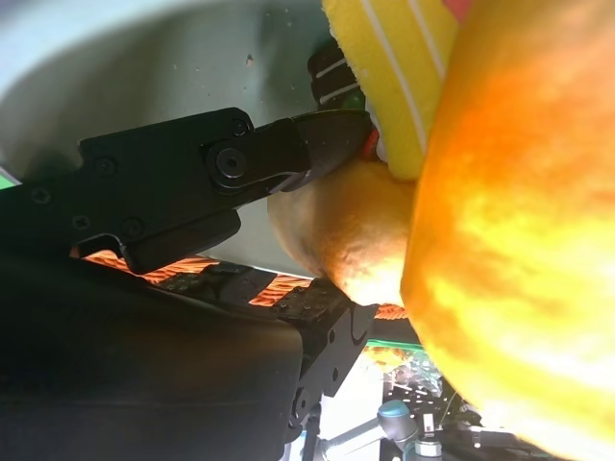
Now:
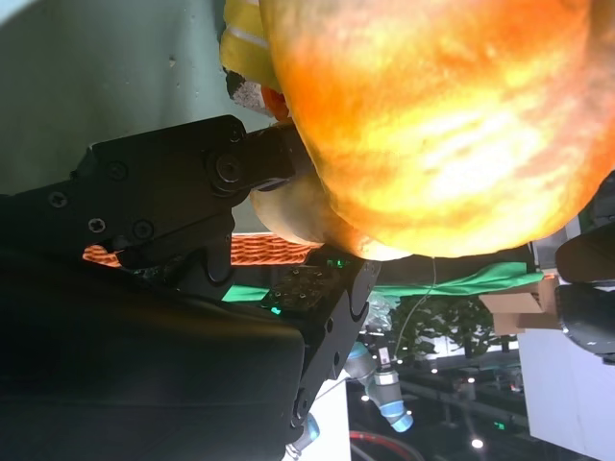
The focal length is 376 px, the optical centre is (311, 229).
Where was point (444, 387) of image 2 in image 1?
out of view
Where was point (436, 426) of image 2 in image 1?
out of view
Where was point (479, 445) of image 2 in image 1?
out of view
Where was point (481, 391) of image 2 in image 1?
out of view
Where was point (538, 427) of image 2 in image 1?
out of view
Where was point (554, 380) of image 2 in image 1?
out of view
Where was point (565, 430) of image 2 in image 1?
out of view
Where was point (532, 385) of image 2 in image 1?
out of view
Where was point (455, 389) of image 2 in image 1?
out of view
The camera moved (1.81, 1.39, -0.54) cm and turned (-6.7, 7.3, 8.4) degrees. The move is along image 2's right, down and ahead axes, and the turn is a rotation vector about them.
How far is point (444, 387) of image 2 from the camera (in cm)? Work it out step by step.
In image 1: out of view, so can't triangulate
Estimated depth ≈ 558.2 cm
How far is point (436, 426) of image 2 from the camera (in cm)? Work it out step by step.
In image 1: out of view, so can't triangulate
Estimated depth ≈ 555.3 cm
